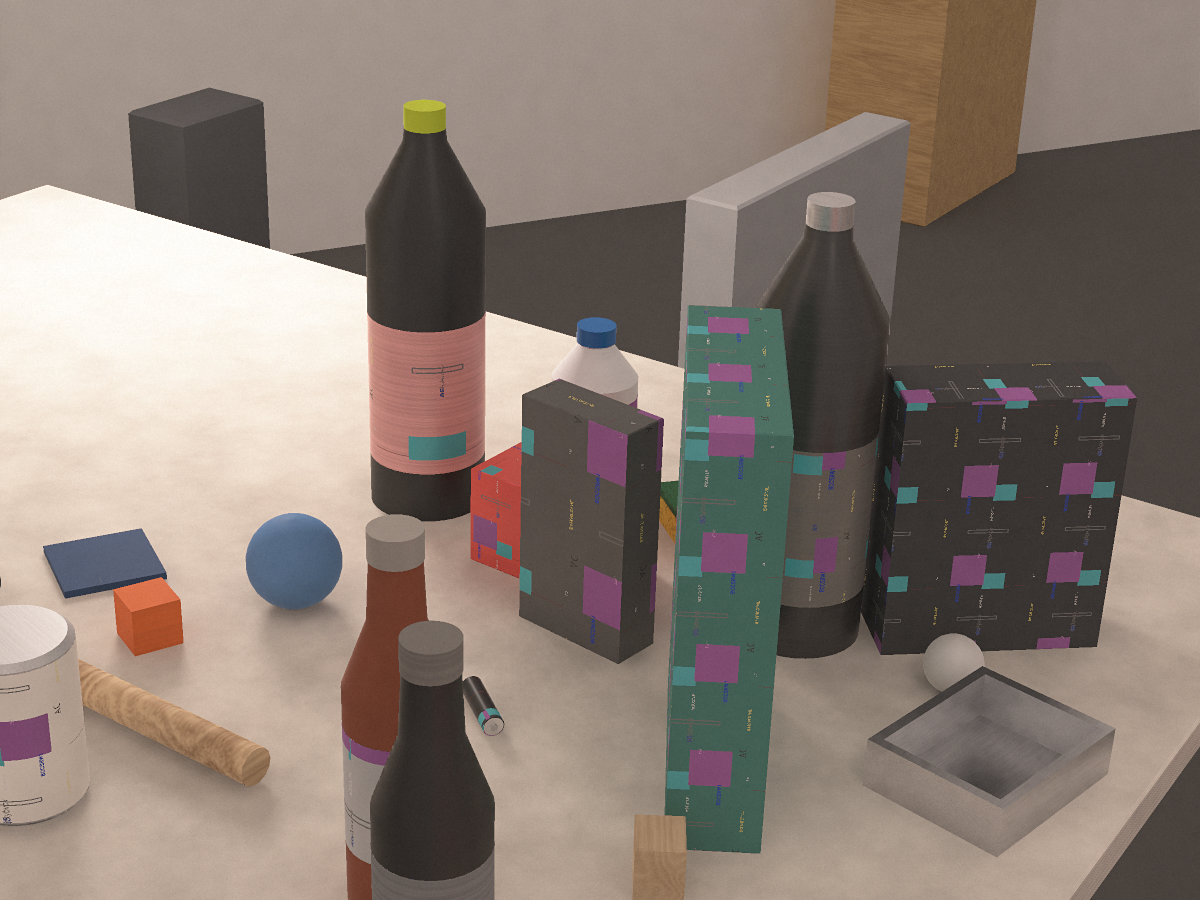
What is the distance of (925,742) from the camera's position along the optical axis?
4.079 ft

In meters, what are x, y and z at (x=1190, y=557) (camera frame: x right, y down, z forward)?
(0.443, 0.081, 1.493)

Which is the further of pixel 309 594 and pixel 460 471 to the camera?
pixel 460 471

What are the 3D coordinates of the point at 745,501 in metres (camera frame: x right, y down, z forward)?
(0.077, 0.027, 1.053)

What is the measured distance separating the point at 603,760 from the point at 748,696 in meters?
0.160

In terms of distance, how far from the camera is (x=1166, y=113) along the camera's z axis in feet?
16.426

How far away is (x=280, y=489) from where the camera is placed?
1549mm

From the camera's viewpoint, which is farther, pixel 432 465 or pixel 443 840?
pixel 432 465

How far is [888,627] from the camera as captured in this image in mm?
1344

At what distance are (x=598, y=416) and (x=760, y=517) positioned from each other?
0.248m

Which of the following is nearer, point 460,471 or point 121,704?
point 121,704

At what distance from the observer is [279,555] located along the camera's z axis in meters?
1.347

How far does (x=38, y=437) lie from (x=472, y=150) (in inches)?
103.27

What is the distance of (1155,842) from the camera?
7.767ft

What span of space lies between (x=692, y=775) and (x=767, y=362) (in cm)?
23.8

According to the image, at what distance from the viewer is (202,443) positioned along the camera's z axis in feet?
5.309

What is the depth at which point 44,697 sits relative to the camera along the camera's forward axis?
3.687 ft
